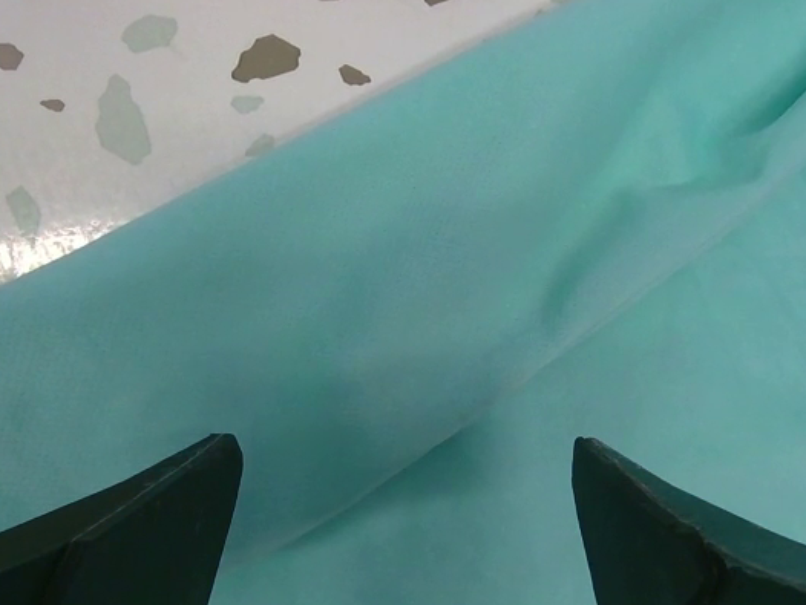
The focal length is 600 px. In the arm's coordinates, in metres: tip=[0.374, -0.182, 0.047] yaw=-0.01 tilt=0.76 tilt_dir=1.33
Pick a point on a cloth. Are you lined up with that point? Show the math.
Cloth: at (633, 235)
Where the gripper would land if it went straight down: (383, 419)
Offset right in the picture: about 0.076 m
Offset up in the picture: about 0.058 m
Picture right, in the arm's axes = (cos(yaw), sin(yaw)) = (cos(-0.01), sin(-0.01)) = (1.000, -0.010)
Picture up, in the arm's axes = (-sin(yaw), cos(yaw)) = (0.010, 1.000)
Move = offset right * picture right + offset up * picture up = 0.076 * (1.000, -0.010) + 0.058 * (0.010, 1.000) = (0.077, 0.057) m
Goal = tip + move = (0.374, -0.182) + (0.077, 0.057) = (0.451, -0.125) m
Length of the move = sqrt(0.077^2 + 0.057^2) = 0.096 m
Lined up (within 0.02 m)? 0.096 >= 0.02, so no
